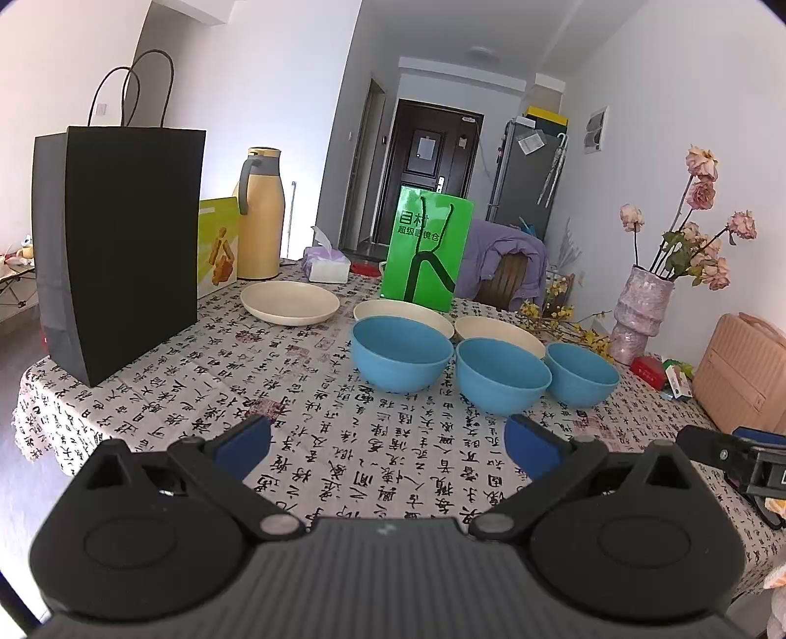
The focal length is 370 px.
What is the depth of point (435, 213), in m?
0.829
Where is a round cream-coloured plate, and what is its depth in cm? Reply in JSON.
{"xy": [276, 303], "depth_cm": 75.2}
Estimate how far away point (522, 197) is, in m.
3.179
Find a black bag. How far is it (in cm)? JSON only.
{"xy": [116, 193], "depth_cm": 35.0}
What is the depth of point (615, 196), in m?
1.776
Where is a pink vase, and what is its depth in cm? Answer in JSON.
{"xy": [639, 311], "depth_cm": 76.5}
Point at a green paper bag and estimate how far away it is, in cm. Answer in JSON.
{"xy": [432, 222], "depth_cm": 83.9}
